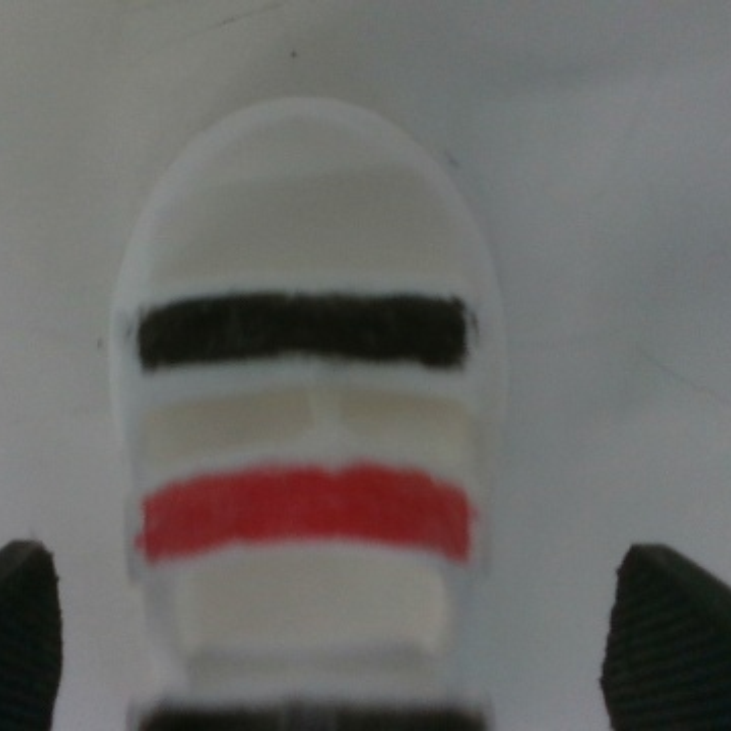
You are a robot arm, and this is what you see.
Which vertical way does the arm shift, in its camera's picture, to aim straight at the shoe?
Up.

Determine the left-right offset of the shoe from the fingertips.
3 mm left.

